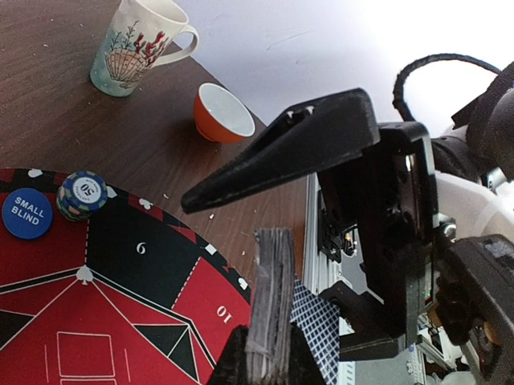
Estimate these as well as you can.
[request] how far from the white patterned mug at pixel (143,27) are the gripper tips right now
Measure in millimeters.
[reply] I'd put it at 325mm.
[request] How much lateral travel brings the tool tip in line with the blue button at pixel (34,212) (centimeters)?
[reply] Probably 20.0cm to the left.
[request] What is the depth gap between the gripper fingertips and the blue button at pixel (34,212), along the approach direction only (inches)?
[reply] About 3.5in along the axis.
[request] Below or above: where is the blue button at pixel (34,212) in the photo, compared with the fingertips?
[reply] In the photo, the blue button at pixel (34,212) is above the fingertips.
